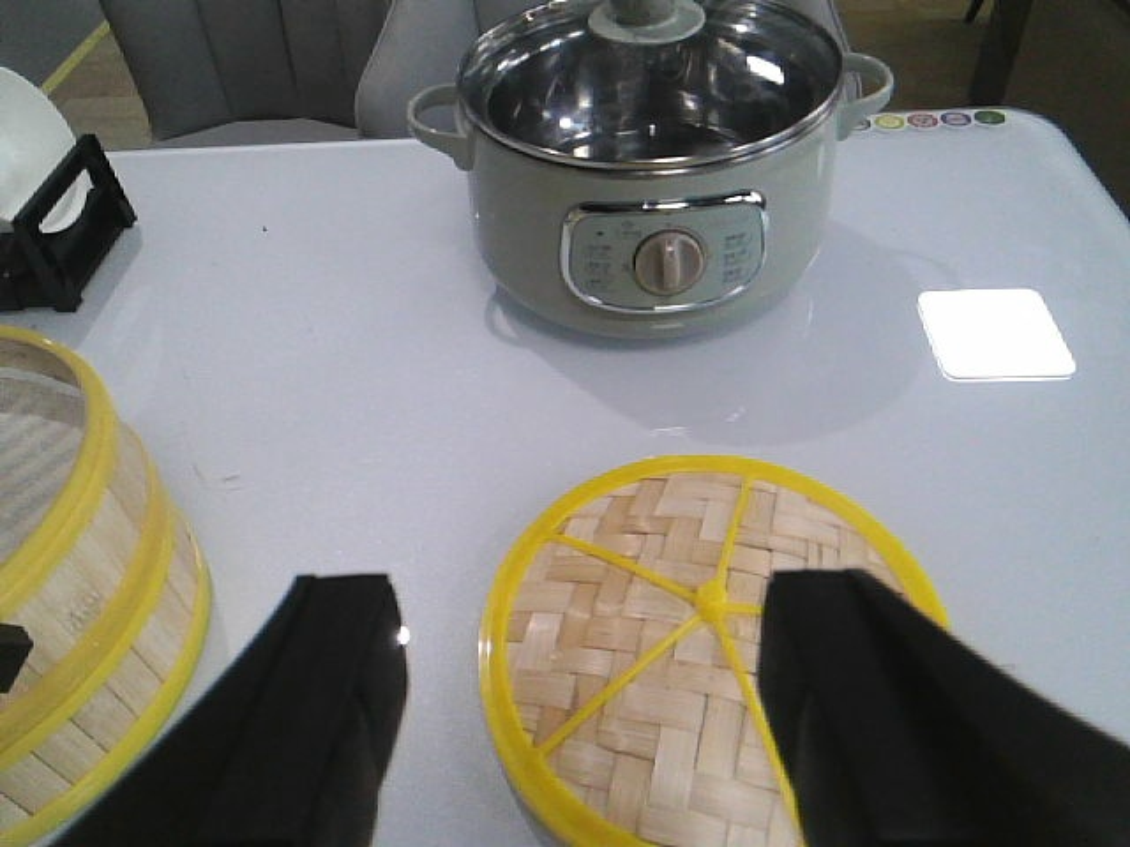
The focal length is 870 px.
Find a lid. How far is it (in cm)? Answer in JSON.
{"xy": [754, 57], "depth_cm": 54.7}
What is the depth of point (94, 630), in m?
0.37
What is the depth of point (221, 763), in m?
0.08
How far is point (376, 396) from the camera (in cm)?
56.8
